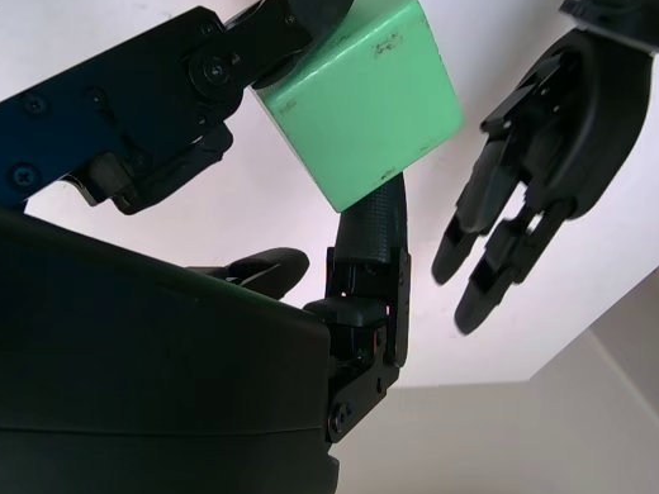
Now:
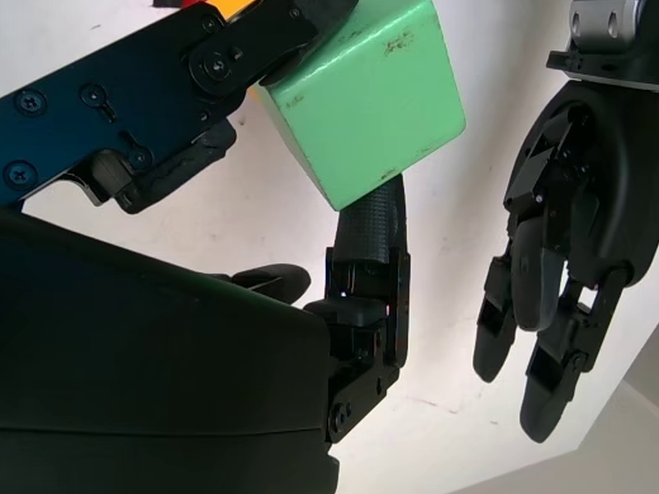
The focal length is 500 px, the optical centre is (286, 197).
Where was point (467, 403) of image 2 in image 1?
[433, 311]
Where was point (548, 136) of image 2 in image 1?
[539, 73]
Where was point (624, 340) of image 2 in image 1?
[596, 292]
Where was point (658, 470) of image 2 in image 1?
[594, 410]
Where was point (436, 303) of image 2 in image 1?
[421, 214]
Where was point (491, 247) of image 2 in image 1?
hidden
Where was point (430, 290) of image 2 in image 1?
[417, 201]
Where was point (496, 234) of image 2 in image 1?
hidden
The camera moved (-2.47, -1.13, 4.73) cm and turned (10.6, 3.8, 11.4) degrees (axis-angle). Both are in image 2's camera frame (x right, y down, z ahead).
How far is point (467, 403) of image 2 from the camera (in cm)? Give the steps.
In image 1: (433, 311)
Lens distortion: small
Corrected for the turn = (433, 311) rotated by (-10.6, -3.8, -11.4) degrees = (434, 380)
Disparity in x = 434 - 467 = -33 px
Pixels from centre = 434 - 286 = 148 px
Depth = (focal length × move right - pixels from centre × move ahead) / disparity = (500 × (-2.47) - 148 × 4.73) / (-33) = (-1235 - 700.04) / (-33) = -1935.04 / (-33) = 58.6 cm
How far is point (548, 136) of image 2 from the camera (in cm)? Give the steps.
In image 1: (539, 73)
Lens distortion: small
Corrected for the turn = (539, 73) rotated by (-10.6, -3.8, -11.4) degrees = (472, 129)
Disparity in x = 472 - 548 = -76 px
Pixels from centre = 472 - 286 = 186 px
Depth = (focal length × move right - pixels from centre × move ahead) / disparity = (500 × (-2.47) - 186 × 4.73) / (-76) = (-1235 - 879.78) / (-76) = -2114.78 / (-76) = 27.8 cm
